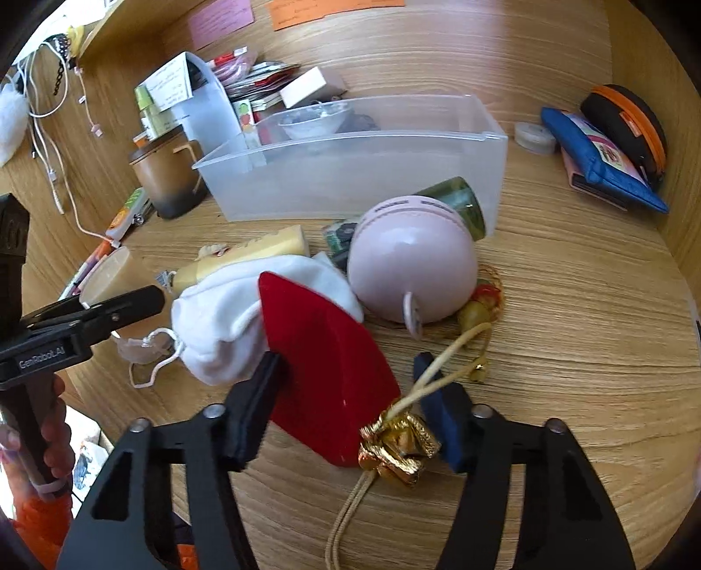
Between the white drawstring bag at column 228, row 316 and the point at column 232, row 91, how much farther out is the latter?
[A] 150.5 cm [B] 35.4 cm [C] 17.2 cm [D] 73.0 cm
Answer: C
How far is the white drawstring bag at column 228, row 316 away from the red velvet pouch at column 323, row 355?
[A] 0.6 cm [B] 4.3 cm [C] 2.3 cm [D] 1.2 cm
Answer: B
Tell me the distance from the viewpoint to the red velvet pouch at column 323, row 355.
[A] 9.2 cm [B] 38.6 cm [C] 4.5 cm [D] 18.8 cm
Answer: A
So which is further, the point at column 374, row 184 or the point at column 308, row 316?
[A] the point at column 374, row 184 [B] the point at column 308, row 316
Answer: A
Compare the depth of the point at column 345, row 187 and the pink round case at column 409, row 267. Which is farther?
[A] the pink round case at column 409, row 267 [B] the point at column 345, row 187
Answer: B
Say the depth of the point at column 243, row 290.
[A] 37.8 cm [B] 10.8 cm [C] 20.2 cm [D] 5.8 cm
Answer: B
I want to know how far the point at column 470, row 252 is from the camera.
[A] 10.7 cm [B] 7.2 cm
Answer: A
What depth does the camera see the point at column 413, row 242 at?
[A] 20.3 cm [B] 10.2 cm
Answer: B
